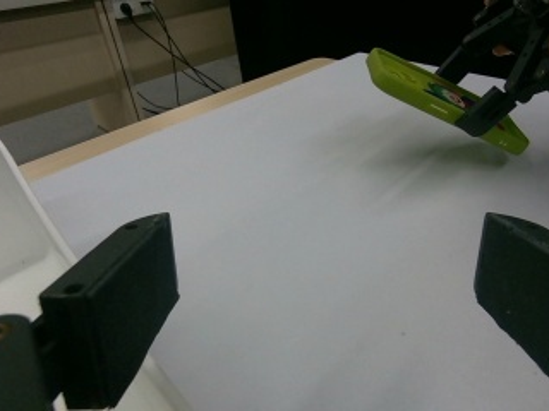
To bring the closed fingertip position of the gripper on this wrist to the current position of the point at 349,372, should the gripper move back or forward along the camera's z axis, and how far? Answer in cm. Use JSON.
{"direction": "forward", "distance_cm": 7.7}

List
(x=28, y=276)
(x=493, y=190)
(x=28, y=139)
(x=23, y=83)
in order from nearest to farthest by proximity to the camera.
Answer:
(x=28, y=276), (x=493, y=190), (x=23, y=83), (x=28, y=139)

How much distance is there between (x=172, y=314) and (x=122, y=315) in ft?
0.54

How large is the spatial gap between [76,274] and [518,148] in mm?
339

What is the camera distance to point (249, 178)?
346mm

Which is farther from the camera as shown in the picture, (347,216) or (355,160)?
(355,160)

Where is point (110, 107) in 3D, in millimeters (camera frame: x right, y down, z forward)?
(-779, -472, 1825)

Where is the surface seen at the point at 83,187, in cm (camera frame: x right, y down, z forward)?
(-17.7, -1.7, 35.7)

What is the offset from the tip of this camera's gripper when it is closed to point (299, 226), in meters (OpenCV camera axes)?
(0.003, 0.009, 0.174)

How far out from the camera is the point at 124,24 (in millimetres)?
1520

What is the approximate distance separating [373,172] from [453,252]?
0.12m

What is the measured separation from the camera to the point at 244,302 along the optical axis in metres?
0.23

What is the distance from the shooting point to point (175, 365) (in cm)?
20.1

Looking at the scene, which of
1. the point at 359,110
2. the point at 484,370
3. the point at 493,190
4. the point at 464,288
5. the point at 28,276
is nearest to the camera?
the point at 484,370

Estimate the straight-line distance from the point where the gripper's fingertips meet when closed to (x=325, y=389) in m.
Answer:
0.11

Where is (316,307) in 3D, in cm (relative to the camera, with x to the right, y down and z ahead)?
(2.6, 6.2, 22.4)

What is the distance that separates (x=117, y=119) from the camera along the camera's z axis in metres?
1.83

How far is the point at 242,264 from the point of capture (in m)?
0.26

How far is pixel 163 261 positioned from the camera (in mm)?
92

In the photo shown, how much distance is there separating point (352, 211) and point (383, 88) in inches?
3.88

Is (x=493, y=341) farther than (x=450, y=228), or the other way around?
(x=450, y=228)

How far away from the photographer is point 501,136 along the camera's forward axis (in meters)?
0.29

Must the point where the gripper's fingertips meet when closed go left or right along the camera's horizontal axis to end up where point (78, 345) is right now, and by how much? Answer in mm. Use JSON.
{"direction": "left", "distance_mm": 50}

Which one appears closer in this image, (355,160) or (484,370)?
(484,370)

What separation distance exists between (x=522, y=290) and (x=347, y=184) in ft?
0.83

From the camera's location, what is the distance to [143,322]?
0.269 feet
